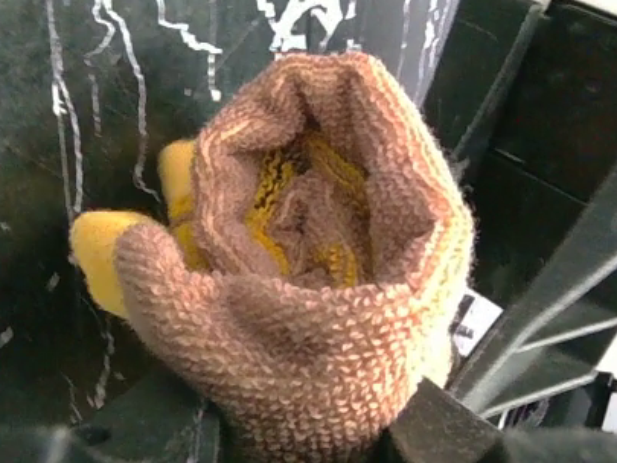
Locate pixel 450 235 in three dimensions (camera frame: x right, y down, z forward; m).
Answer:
(0.019, 0.001, 0.088)

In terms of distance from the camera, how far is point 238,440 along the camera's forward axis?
0.079 meters

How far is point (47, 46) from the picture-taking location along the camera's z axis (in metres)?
0.099

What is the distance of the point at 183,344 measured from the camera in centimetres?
8.5

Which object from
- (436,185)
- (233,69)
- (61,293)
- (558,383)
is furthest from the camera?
(558,383)

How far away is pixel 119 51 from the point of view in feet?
0.371

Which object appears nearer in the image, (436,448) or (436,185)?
(436,448)

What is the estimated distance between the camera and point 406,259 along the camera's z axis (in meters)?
0.088

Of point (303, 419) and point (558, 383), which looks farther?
point (558, 383)

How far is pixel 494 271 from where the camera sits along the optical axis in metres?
0.215

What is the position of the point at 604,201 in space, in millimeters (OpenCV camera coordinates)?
(76, -8, 169)

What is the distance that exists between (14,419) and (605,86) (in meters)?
0.169

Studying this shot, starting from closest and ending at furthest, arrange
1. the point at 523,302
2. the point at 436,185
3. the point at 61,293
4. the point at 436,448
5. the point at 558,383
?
1. the point at 436,448
2. the point at 436,185
3. the point at 61,293
4. the point at 523,302
5. the point at 558,383

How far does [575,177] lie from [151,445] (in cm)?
15.9

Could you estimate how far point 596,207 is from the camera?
0.554ft

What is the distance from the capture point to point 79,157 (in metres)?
0.112

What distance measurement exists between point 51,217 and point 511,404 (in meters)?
0.132

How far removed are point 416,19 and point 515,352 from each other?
0.136 metres

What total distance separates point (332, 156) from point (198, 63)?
43 mm

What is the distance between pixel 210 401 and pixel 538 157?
144mm

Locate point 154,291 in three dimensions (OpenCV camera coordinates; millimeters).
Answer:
(-20, 8, 87)

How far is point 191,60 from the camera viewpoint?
0.132 m

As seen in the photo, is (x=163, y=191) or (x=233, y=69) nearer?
(x=163, y=191)
